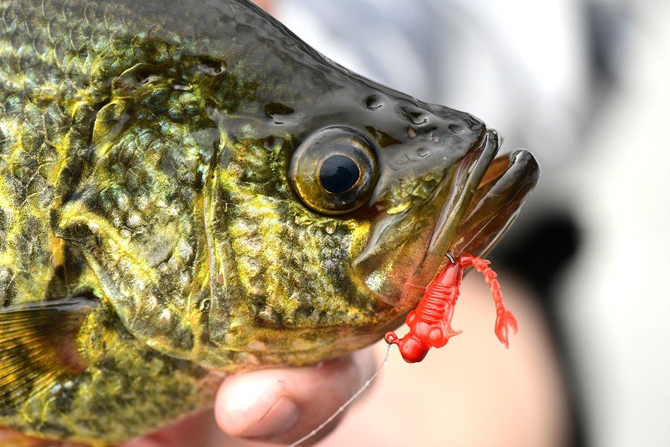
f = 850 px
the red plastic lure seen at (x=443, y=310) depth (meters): 0.19
